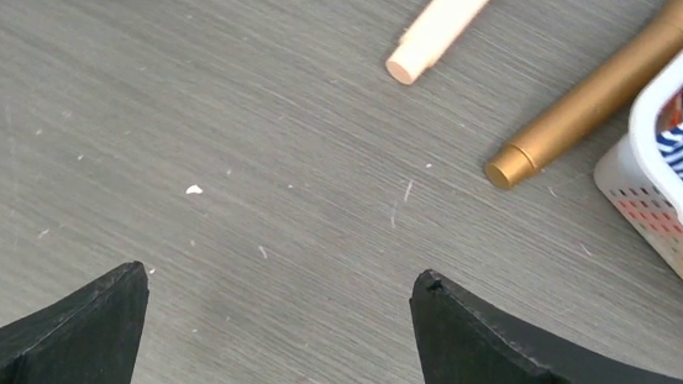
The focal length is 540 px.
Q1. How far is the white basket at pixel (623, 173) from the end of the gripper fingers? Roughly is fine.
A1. Straight-line range from the fingertips to the white basket: 0.30 m.

